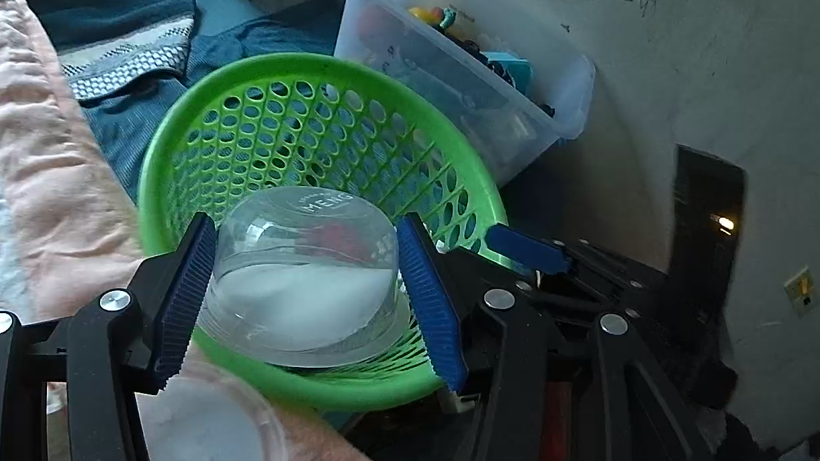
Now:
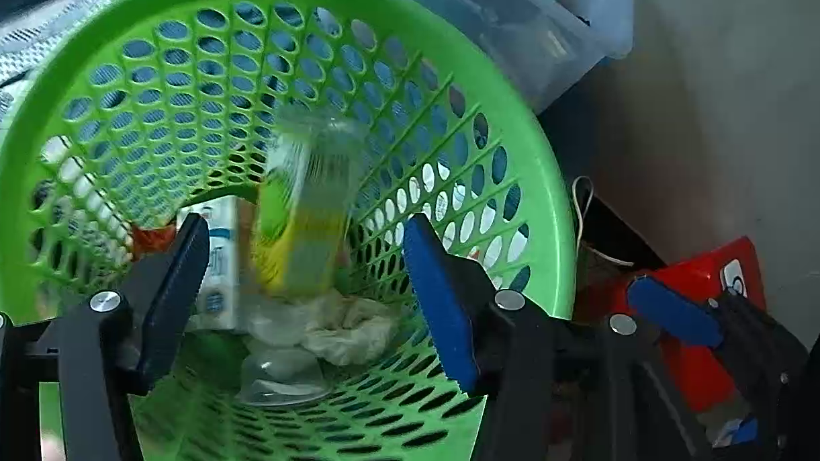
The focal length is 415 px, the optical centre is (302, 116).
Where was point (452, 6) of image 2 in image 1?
[439, 93]
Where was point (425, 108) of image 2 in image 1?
[414, 164]
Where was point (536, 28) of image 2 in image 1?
[507, 113]
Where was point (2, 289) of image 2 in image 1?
[161, 244]
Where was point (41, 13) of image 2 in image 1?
[84, 54]
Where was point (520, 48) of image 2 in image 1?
[491, 129]
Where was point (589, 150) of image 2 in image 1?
[549, 218]
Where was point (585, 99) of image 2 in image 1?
[549, 176]
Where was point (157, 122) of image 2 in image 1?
[225, 156]
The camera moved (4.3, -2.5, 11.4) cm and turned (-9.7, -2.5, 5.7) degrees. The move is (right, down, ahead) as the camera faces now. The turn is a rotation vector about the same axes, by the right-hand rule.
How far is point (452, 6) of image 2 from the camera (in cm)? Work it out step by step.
In image 1: (439, 93)
Lens distortion: too large to triangulate
Depth ≈ 46.9 cm
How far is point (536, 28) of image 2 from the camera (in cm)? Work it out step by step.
In image 1: (507, 113)
Lens distortion: too large to triangulate
Depth ≈ 41.1 cm
